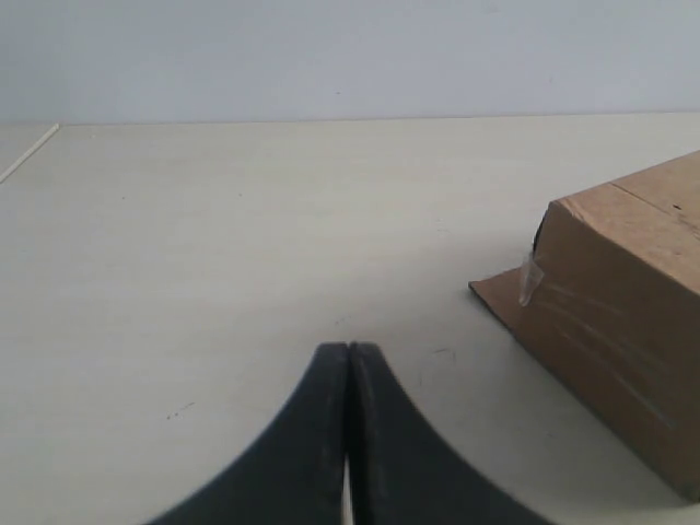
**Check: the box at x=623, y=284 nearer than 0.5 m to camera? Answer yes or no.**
yes

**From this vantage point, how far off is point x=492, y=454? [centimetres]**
29.0

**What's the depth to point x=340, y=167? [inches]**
22.1

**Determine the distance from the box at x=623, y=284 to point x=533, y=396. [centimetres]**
9.1

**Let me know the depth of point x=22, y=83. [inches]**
24.7

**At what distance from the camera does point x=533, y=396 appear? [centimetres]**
31.9

